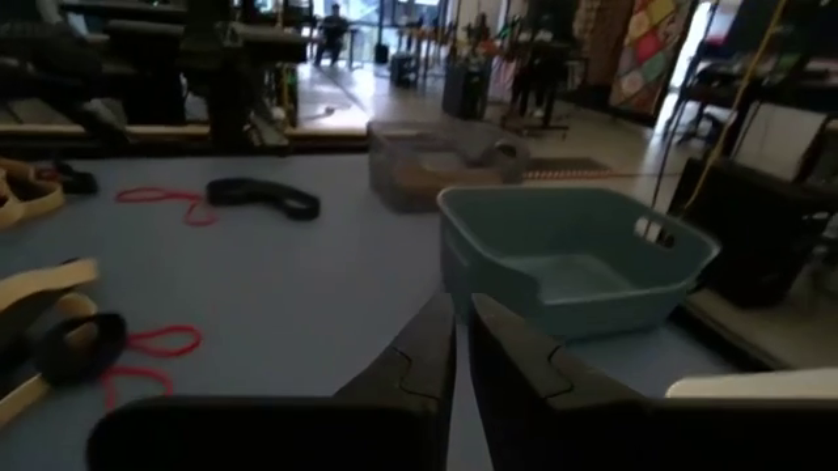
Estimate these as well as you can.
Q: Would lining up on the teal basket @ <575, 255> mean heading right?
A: yep
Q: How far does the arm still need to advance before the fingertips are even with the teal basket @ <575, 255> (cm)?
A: Roughly 31.4cm ahead of the tips.
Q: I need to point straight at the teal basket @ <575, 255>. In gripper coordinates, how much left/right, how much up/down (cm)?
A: You'd move 14.7cm to the right and 11.8cm down.
